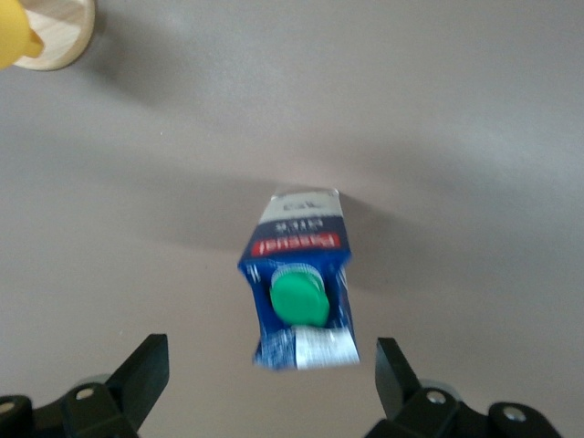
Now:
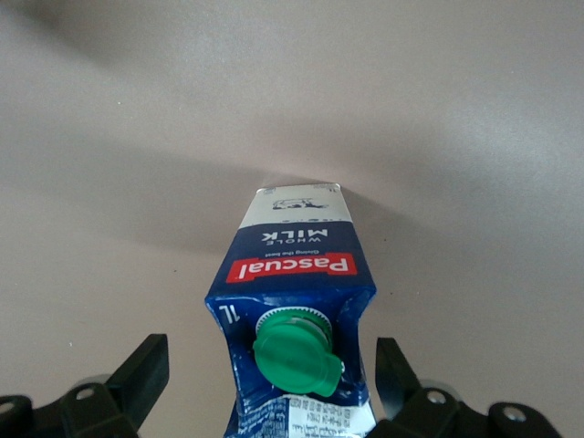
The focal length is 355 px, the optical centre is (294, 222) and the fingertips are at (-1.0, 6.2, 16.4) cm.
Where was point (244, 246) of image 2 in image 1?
[262, 234]
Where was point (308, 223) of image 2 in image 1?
[309, 217]
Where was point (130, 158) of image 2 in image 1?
[169, 176]
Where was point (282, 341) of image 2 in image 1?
[288, 290]
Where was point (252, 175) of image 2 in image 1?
[267, 186]
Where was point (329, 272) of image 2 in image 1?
[322, 247]
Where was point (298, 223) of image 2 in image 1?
[302, 218]
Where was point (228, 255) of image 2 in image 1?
[251, 240]
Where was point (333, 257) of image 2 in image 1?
[324, 237]
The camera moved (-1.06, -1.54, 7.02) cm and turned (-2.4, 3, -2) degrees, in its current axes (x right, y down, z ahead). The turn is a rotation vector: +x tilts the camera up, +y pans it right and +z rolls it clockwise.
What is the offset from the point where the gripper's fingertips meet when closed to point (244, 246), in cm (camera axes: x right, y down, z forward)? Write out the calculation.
Same point in image 1: (262, 234)
Lens distortion: small
With the camera's turn undone = (262, 234) rotated by (2.4, -3, 2) degrees = (243, 218)
Shift in y = 218 - 246 = -28 px
Pixels from centre = 218 - 222 = -4 px
Depth = (focal length · move down - pixels from centre · move ahead) / shift = (355 · (-1.54) - (-4) · 7.02) / (-28) = (-546.7 - (-28.08)) / (-28) = -518.62 / (-28) = 18.5 cm
Right of the camera = (x - centre x) · depth / focal length = (244 - 294) · 18.5 / 355 = -2.6 cm
Down from the camera = (y - centre y) · depth / focal length = (246 - 222) · 18.5 / 355 = 1.3 cm
From the fingertips = (right, down, depth) - fingertips = (-2.6, 1.3, 18.5) - (-1.0, 6.2, 16.4) = (-1.6, -4.9, 2.1) cm
Would the fingertips close on that exact spot? no
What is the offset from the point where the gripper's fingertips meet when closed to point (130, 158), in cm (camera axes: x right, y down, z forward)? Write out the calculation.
Same point in image 1: (169, 176)
Lens distortion: small, but the parallax is too slight for a reliable depth
Depth ≈ 31.4 cm
Right of the camera ≈ -14.7 cm
Down from the camera ≈ -5.8 cm
From the fingertips = (right, down, depth) - fingertips = (-14.7, -5.8, 31.4) - (-1.0, 6.2, 16.4) = (-13.7, -12.0, 15.0) cm
Would the fingertips close on that exact spot? no
